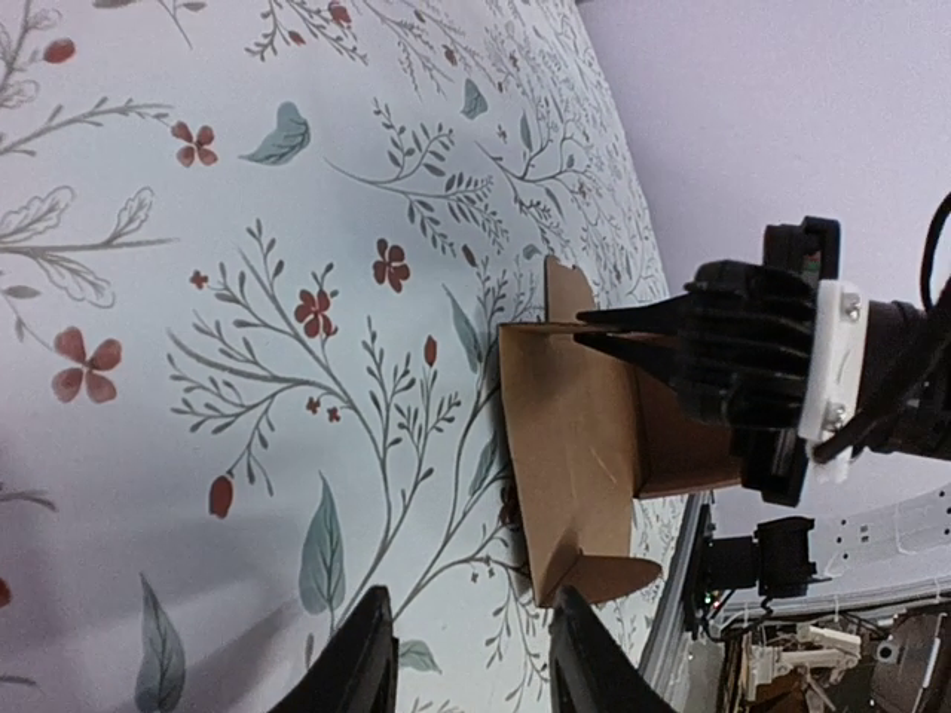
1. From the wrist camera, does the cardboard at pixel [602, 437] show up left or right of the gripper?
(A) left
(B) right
B
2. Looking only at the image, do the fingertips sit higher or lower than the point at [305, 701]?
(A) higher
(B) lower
A
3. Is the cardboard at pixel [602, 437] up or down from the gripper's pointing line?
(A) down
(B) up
A
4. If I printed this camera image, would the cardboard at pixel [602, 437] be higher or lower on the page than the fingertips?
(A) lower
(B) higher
B
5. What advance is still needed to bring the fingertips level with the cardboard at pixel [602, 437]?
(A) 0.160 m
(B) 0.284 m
A
